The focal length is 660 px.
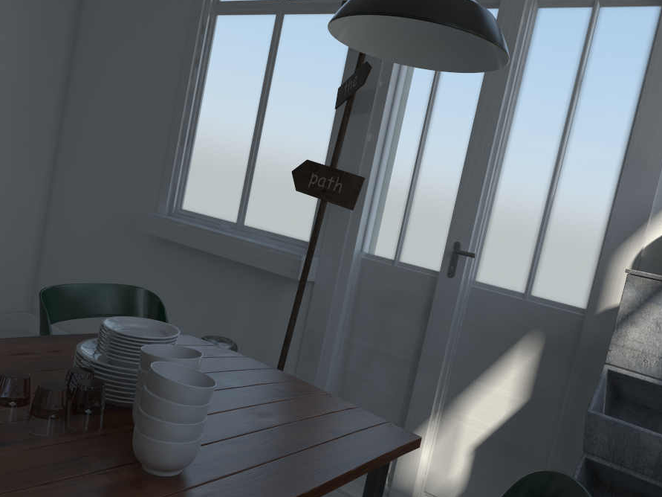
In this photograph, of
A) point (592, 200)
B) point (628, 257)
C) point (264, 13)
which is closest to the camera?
point (628, 257)

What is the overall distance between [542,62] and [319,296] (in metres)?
1.63

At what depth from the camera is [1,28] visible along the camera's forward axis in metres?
4.91

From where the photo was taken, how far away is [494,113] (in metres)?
3.10

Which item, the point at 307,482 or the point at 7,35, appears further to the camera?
the point at 7,35

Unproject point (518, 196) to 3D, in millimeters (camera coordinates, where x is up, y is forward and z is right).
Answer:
(240, 3079, 872)

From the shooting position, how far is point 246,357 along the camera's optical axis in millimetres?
2424

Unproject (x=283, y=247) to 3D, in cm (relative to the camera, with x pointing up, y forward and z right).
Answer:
(1, 386, -28)

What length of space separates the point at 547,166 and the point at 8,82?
406 cm

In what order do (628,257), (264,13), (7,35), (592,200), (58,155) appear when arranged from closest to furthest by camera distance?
(628,257) < (592,200) < (264,13) < (7,35) < (58,155)

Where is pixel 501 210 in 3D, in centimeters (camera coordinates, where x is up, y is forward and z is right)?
(18, 312, 80)

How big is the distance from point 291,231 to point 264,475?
2541 mm

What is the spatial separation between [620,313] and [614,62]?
130 centimetres

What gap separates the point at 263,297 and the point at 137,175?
4.94 feet

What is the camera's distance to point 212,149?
4.37 metres

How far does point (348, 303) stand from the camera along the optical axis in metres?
3.59

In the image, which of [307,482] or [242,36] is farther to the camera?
[242,36]

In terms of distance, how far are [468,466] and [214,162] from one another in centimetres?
247

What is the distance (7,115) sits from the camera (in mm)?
5053

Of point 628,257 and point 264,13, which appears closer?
point 628,257

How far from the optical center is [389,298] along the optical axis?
11.3 ft

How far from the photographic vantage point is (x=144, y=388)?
1.33 m

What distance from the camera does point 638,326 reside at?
2071mm
